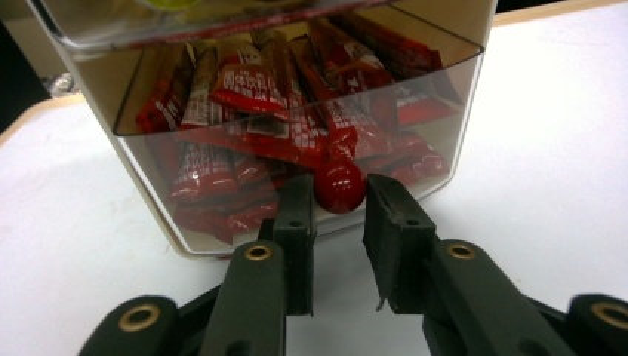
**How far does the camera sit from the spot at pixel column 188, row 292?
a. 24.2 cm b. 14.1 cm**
b. 14.1 cm

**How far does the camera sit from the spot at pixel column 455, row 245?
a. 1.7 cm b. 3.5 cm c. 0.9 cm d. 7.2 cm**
d. 7.2 cm

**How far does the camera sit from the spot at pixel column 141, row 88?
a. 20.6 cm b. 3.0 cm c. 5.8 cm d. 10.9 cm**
d. 10.9 cm

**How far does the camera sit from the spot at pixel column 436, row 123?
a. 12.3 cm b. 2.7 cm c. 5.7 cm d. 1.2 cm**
a. 12.3 cm

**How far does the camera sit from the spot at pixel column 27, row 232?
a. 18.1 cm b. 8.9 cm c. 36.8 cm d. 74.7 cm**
a. 18.1 cm

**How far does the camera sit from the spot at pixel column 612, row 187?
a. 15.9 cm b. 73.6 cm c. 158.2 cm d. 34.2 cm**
a. 15.9 cm

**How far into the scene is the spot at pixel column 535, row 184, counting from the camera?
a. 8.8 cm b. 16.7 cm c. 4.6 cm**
b. 16.7 cm

